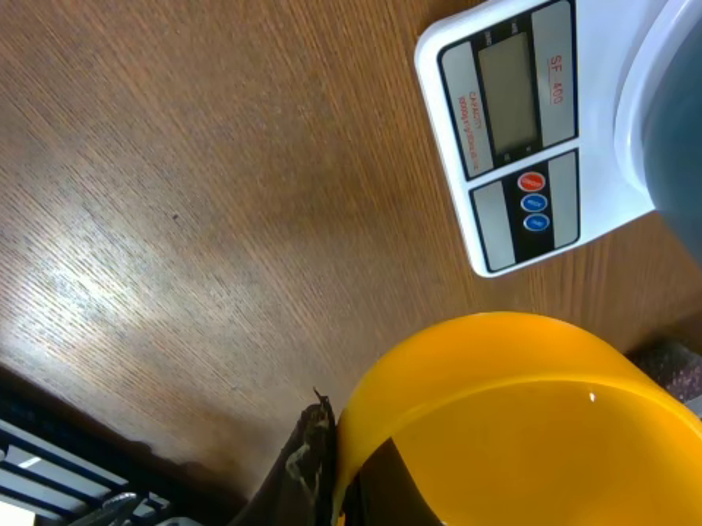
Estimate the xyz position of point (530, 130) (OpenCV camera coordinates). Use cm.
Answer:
(8.3, -6.1, 21.9)

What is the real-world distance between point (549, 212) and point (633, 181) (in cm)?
4.2

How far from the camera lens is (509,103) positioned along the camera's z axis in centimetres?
20.7

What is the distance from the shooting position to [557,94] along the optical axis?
208mm

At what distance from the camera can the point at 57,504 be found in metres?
0.307

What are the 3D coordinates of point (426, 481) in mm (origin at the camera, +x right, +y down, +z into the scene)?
(16, 47, 102)

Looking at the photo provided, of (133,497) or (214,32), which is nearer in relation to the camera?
(214,32)

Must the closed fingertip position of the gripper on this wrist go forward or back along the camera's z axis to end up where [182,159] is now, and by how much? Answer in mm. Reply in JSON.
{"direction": "forward", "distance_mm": 107}

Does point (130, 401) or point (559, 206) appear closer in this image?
point (559, 206)

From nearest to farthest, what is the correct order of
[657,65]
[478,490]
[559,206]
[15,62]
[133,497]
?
1. [478,490]
2. [15,62]
3. [657,65]
4. [559,206]
5. [133,497]

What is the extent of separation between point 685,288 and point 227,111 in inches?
15.49

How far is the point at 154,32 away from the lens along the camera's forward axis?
169 mm

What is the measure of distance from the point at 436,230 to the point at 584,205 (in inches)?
3.18

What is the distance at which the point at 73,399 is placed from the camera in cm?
27.6

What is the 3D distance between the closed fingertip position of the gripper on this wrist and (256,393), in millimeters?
240

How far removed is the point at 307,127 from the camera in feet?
0.683

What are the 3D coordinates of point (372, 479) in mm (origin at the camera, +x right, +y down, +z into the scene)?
(3, 30, 65)

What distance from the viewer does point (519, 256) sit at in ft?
0.910

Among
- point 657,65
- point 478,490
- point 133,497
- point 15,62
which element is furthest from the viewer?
point 133,497

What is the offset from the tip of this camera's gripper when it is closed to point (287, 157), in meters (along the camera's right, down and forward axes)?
(-0.028, -0.082, 0.119)

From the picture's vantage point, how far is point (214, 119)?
0.195m

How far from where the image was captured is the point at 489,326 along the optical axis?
0.086 meters

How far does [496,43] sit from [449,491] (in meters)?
0.166

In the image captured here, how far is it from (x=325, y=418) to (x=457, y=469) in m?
0.037

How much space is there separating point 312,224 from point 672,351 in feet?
1.246

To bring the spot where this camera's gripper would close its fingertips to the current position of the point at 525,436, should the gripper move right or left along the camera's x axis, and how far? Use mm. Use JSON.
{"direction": "right", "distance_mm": 38}

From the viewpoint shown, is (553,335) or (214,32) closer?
(553,335)
